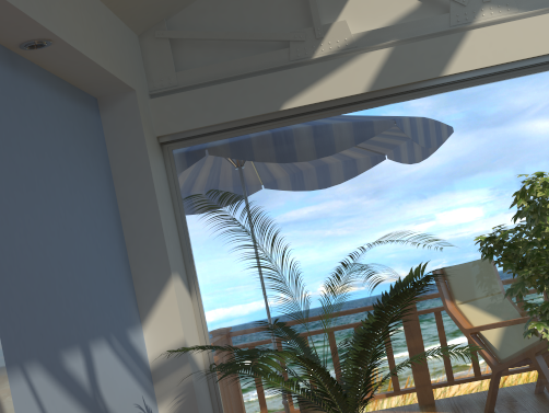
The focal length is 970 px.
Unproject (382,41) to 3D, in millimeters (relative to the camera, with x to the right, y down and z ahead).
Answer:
(564, -860, 5140)

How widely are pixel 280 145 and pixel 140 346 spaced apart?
1329mm

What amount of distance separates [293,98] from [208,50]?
550mm

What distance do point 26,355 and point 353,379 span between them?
148 centimetres

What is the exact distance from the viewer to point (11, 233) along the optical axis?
3.30m

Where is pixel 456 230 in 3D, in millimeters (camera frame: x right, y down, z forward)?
(964, 129, 5136)

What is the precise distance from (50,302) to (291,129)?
6.77ft

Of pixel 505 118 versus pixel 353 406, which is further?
pixel 505 118

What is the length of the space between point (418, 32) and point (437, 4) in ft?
0.63

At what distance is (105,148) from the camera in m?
4.86

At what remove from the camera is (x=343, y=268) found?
5.18 m

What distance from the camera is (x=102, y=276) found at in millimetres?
4312

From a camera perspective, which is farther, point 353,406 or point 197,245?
point 197,245

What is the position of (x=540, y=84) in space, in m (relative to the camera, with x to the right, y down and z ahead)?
(1.39, -0.63, 5.13)

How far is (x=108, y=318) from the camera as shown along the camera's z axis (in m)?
4.27

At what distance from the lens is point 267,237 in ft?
17.1

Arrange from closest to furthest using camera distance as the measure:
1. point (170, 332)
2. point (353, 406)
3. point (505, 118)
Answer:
point (353, 406) < point (170, 332) < point (505, 118)

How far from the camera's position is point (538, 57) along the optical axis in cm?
505

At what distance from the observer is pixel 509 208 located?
5115 millimetres

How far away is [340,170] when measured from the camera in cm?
521

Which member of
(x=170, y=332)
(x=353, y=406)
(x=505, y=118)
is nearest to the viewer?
(x=353, y=406)

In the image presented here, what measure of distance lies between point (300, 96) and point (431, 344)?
4.85ft

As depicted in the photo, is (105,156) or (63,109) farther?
(105,156)
